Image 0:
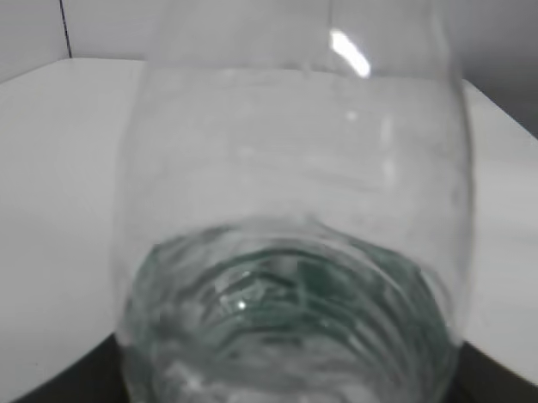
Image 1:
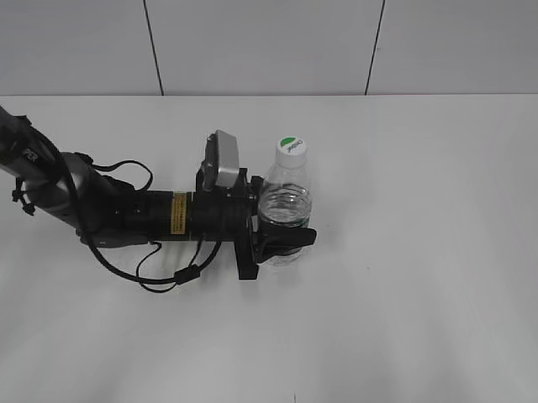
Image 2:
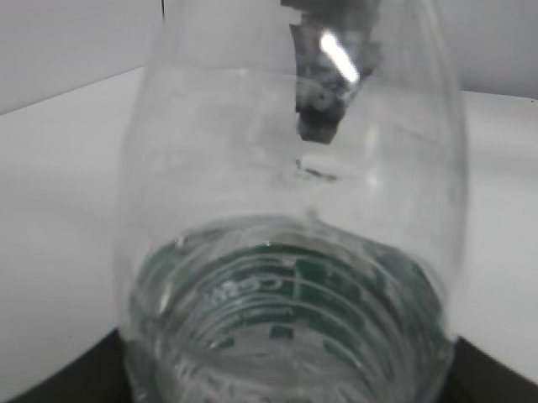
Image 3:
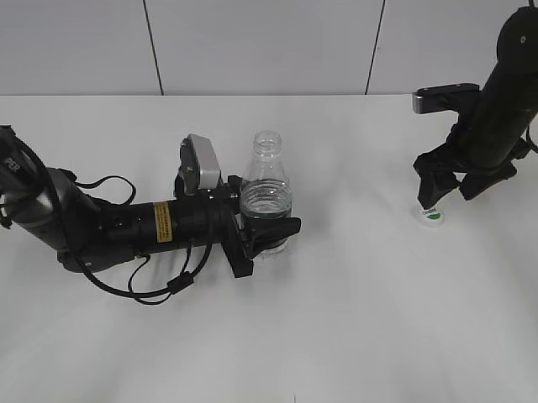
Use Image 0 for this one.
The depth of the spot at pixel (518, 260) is two hundred forty-four millimetres.
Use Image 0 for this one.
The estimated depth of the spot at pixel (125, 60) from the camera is five hundred ninety-three millimetres.
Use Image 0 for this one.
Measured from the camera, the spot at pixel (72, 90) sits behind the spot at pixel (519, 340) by two hundred eighty-three millimetres.
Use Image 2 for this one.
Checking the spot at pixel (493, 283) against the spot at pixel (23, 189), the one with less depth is the spot at pixel (493, 283).
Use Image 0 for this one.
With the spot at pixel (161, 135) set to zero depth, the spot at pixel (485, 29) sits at one hundred thirty-nine millimetres.
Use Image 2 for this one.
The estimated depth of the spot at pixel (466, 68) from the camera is five hundred thirty-eight millimetres.
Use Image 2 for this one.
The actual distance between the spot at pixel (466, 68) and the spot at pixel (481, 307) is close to four hundred seventeen millimetres.
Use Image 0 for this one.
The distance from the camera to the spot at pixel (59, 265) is two hundred thirty-two millimetres.
